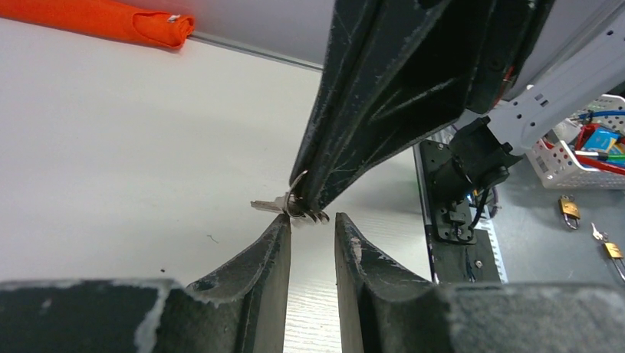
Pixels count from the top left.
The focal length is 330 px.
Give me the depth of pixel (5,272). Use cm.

Approx. 34.1 centimeters

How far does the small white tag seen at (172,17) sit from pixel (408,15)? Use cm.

Approx. 60.3 centimeters

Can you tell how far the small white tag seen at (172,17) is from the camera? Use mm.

Approx. 580 millimeters

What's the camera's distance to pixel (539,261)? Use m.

Approx. 0.535 meters

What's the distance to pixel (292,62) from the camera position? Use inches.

Approx. 26.1 inches

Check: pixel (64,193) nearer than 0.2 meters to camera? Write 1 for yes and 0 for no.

0

